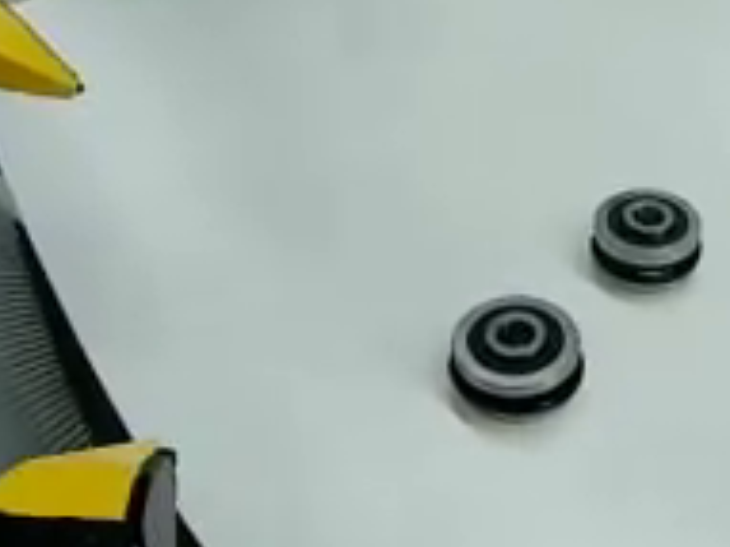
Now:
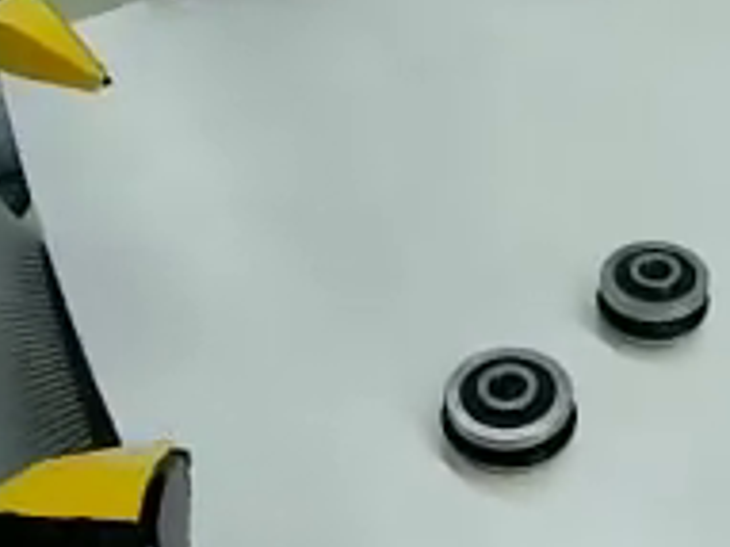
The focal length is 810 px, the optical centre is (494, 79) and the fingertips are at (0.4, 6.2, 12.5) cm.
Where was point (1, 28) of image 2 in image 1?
out of view
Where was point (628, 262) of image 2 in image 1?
[621, 208]
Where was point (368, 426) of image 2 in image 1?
[371, 381]
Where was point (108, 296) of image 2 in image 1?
[89, 276]
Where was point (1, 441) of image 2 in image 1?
out of view
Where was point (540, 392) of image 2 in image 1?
[548, 339]
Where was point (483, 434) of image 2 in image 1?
[491, 381]
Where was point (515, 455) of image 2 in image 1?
[523, 401]
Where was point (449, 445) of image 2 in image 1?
[456, 394]
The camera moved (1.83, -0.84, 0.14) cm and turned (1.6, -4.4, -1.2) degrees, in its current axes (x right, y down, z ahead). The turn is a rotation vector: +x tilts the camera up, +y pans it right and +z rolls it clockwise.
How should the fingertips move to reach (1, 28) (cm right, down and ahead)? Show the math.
Same point in image 1: out of view, so can't triangulate
Estimated depth ≈ 23.8 cm
Right of the camera ≈ -16.7 cm
Down from the camera ≈ -1.7 cm
Offset = (right, down, depth) − fingertips = (-16.7, -1.7, 23.8) − (0.4, 6.2, 12.5) = (-17.1, -7.9, 11.3) cm
Between the fingers? no
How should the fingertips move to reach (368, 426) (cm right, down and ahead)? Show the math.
Same point in image 1: (371, 381)
Lens distortion: large, but it mostly cancels out here
Without the rotation = (371, 381) rotated by (-1.6, 4.4, 1.2) degrees = (427, 402)
Disparity in x = 427 − 368 = 59 px
Pixels from centre = 427 − 494 = -67 px
Depth = (focal length × move right − pixels from centre × move ahead) / disparity = (810 × 1.83 − (-67) × 0.14) / 59 = (1482.3 − (-9.38)) / 59 = 1491.68 / 59 = 25.3 cm
Right of the camera ≈ -4.2 cm
Down from the camera ≈ 11.7 cm
Offset = (right, down, depth) − fingertips = (-4.2, 11.7, 25.3) − (0.4, 6.2, 12.5) = (-4.6, 5.5, 12.8) cm
Between the fingers? no
